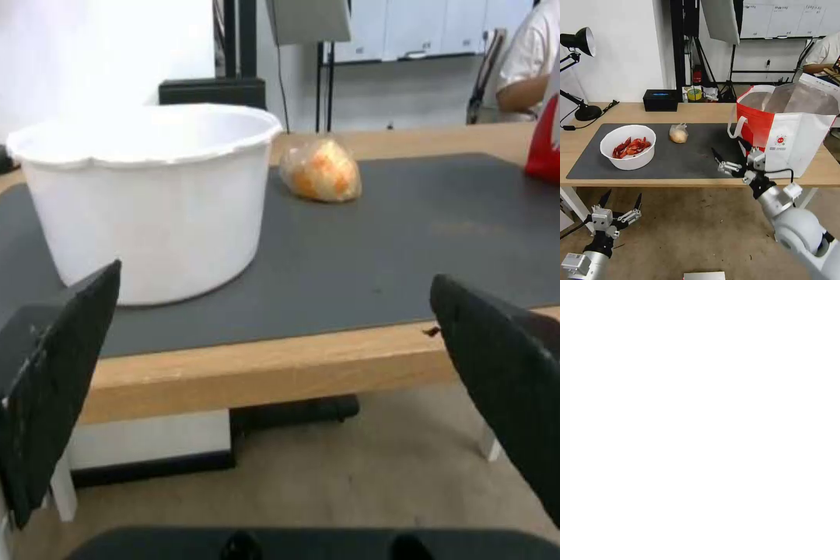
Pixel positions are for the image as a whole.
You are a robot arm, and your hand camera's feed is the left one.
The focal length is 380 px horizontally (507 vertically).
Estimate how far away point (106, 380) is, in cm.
25.7
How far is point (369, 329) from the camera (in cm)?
28.8
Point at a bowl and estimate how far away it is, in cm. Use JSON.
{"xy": [152, 195], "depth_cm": 26.8}
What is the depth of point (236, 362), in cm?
26.8
